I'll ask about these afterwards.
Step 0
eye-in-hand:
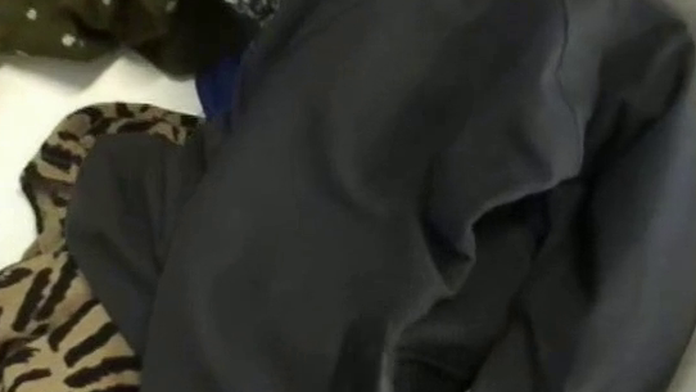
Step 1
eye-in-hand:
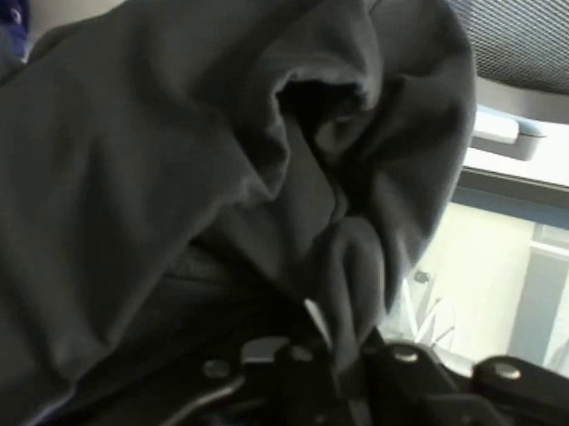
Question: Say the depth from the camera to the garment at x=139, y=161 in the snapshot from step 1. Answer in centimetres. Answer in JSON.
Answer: {"estimate_cm": 12.7}

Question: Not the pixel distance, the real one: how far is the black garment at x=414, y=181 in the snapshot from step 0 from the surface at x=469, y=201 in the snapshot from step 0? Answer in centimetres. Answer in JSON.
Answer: {"estimate_cm": 2.0}

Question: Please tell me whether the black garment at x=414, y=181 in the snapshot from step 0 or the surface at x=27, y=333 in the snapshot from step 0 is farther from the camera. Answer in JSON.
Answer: {"estimate": "surface at x=27, y=333 in the snapshot from step 0"}

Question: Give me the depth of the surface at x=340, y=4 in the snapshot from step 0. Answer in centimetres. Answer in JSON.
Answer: {"estimate_cm": 26.8}

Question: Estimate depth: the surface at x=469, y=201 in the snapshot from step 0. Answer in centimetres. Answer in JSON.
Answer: {"estimate_cm": 25.3}

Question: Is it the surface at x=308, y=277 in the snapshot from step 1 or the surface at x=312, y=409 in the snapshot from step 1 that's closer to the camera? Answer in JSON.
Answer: {"estimate": "surface at x=312, y=409 in the snapshot from step 1"}

